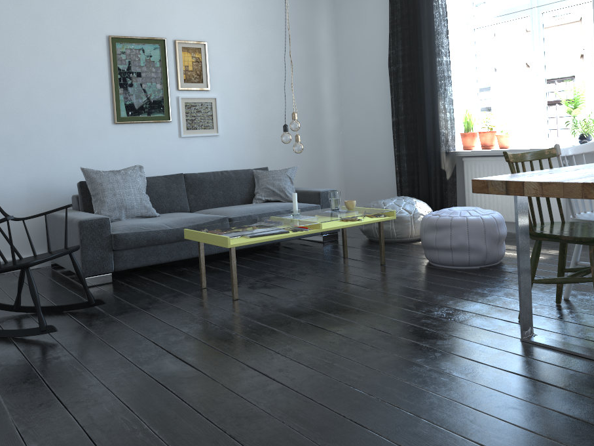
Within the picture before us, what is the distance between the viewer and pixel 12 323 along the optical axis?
338cm

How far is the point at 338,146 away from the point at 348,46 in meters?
1.19

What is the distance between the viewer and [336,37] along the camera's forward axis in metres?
6.75

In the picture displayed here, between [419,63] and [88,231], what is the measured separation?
11.4 ft

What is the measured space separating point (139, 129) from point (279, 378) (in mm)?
3727

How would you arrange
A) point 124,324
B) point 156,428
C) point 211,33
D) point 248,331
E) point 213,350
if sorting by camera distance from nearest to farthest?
point 156,428 → point 213,350 → point 248,331 → point 124,324 → point 211,33

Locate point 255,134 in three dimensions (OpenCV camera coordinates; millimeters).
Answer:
(-449, -957, 6212)

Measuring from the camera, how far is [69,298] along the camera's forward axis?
3908 mm

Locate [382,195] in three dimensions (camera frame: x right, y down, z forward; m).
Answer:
(0.96, -0.31, 6.49)

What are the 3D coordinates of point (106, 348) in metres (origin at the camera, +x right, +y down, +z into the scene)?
(-0.91, 0.59, 2.85)

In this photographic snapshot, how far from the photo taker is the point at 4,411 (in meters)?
2.23

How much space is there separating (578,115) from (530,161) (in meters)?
2.34

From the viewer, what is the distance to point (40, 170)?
4983mm

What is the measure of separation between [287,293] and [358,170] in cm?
336

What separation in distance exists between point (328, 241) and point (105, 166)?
7.12 feet

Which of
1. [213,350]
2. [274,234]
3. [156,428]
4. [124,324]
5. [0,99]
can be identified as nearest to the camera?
[156,428]

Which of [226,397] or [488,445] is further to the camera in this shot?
[226,397]

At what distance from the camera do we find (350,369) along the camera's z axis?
94.4 inches

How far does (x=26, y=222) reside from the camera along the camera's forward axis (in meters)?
4.96

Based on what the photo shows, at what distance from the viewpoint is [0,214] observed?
4.84m

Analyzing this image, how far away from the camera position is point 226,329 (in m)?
3.02

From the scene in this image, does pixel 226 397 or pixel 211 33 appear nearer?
pixel 226 397

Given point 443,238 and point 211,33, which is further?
point 211,33
